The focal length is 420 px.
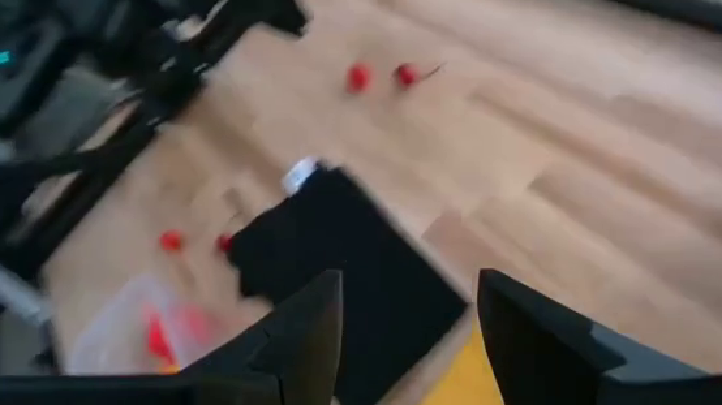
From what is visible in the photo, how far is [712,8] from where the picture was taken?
0.33 meters

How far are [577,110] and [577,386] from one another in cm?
35.9

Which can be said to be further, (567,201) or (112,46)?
(112,46)

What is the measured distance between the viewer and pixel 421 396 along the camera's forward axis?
0.33 metres

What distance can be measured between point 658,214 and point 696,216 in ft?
0.07

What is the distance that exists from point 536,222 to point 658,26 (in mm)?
203

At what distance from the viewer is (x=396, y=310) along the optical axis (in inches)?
14.09

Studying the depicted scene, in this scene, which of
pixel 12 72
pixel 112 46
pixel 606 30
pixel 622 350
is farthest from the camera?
pixel 12 72

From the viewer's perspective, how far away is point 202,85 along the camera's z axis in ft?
2.25

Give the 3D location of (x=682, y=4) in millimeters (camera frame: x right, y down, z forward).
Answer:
(268, -165, 347)

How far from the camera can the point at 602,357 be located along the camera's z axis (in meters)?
0.06

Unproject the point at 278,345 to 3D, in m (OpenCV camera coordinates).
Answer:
(-0.013, 0.023, 0.067)

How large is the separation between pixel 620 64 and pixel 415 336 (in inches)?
11.56

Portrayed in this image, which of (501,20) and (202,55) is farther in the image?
(202,55)

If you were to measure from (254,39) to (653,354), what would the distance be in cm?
69.7

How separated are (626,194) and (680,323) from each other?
0.327 ft

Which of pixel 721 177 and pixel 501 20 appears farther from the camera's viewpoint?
pixel 501 20

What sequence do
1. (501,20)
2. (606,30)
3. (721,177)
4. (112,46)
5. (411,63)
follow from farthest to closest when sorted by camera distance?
(112,46) → (411,63) → (501,20) → (606,30) → (721,177)

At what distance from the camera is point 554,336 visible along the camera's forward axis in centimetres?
6.8

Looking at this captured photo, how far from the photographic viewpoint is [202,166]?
0.60 metres

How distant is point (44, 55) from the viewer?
3.102 ft

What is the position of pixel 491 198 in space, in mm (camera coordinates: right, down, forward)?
(116, -3, 371)

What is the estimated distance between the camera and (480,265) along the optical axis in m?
0.35
